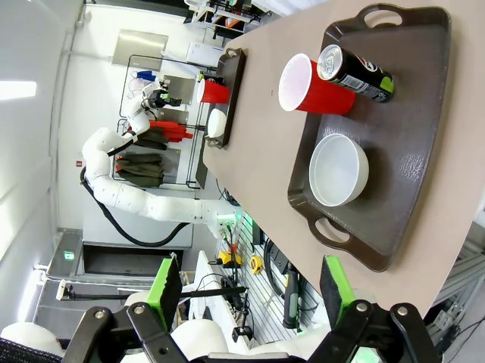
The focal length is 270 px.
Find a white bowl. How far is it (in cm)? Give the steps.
Pixel: (339, 162)
Endpoints: (338, 134), (338, 205)
Apparent size = 205 - 134 = 71 px
Real size ≈ 11.2 cm
Distance from the camera = focal length · real size / apparent size = 270 · 11.2 / 71 = 42.6 cm
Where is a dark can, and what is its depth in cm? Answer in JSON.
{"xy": [339, 67], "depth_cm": 31.0}
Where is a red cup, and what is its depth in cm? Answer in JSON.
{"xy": [211, 92], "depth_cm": 100.1}
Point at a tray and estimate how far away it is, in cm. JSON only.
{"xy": [395, 131], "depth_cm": 35.7}
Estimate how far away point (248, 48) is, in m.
0.92
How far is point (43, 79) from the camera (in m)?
2.74
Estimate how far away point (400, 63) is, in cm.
34.1
